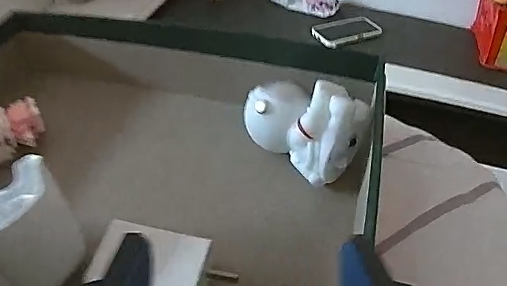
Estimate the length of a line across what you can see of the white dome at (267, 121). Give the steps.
Real size ≈ 3.9 cm
Opposite edges: (258, 145), (285, 81)
Size in pixels = √((285 − 258)² + (145 − 81)²) = 69 px
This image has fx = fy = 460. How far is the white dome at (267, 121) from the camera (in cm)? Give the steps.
Distance = focal length × real size ÷ size in pixels = 460 × 3.9 ÷ 69 = 26.0 cm
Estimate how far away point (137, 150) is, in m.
0.28
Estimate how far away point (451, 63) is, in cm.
96.0
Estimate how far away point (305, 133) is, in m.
0.23
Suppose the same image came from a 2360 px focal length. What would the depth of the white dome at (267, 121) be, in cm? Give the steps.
Distance = focal length × real size ÷ size in pixels = 2360 × 3.9 ÷ 69 = 133.4 cm
